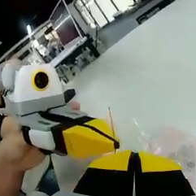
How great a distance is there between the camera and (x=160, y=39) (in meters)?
0.54

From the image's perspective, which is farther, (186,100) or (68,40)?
(68,40)

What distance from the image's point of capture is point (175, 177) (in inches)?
2.94

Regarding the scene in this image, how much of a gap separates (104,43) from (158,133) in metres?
3.30

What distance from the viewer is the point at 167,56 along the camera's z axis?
1.320ft

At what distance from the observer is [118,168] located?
0.09 m

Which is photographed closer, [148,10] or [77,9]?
[148,10]

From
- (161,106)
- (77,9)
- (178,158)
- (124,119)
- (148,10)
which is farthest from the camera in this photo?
(77,9)

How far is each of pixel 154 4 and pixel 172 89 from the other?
2.59 m

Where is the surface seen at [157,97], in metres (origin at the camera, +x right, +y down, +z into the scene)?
(0.108, 0.000, 0.302)

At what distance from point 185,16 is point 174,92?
0.49 meters

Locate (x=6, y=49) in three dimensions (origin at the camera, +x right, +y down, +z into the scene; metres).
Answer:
(-3.434, -1.577, 5.452)

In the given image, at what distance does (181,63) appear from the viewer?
330 millimetres

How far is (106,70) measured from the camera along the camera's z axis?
649 mm

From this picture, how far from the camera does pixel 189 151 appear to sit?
0.17 metres

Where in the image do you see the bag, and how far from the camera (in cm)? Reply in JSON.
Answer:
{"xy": [181, 146], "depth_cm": 18.7}

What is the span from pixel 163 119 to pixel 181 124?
0.116 feet

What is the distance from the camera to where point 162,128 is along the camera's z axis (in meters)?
0.23
